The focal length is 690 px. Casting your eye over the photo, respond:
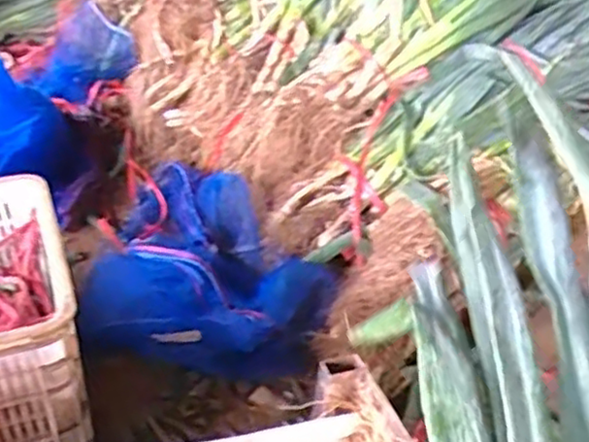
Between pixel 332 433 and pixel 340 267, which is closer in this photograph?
pixel 332 433

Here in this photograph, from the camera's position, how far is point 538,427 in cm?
41.9

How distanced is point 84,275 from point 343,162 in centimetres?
51.2

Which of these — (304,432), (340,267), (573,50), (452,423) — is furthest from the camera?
(573,50)

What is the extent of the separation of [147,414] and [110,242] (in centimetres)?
38.8

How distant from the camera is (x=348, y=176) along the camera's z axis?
4.169ft

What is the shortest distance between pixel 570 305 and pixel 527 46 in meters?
0.990

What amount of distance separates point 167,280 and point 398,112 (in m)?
0.527

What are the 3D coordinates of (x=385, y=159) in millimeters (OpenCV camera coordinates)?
(168, -112, 1274)

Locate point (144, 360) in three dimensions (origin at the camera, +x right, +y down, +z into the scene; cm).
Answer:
(-23.8, 22.1, 108.5)

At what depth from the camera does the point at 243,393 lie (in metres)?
1.042

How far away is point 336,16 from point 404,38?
218mm

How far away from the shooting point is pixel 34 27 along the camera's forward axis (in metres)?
1.670

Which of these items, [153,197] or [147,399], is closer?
[147,399]

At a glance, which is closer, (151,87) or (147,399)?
(147,399)

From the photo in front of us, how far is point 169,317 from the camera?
115.6cm

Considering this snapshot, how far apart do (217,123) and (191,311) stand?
0.440m

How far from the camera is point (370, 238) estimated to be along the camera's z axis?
3.959 feet

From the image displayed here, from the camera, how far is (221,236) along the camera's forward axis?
1.317 m

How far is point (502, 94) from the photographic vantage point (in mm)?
1265

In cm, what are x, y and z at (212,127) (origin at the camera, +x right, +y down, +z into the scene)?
(-17.1, -19.2, 143.6)

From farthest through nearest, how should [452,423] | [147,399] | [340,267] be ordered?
1. [340,267]
2. [147,399]
3. [452,423]

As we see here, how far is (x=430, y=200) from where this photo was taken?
1172 millimetres
